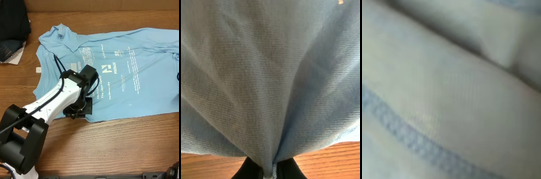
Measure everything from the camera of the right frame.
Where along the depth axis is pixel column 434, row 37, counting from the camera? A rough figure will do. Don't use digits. Eleven centimetres
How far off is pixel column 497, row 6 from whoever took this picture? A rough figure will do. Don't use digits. Ten centimetres
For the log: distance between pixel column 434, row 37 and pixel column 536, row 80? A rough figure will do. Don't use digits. Three centimetres
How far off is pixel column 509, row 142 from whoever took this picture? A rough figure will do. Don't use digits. Eleven centimetres
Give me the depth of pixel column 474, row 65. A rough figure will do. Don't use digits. Ten centimetres
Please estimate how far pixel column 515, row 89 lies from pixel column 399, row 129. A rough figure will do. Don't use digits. Four centimetres
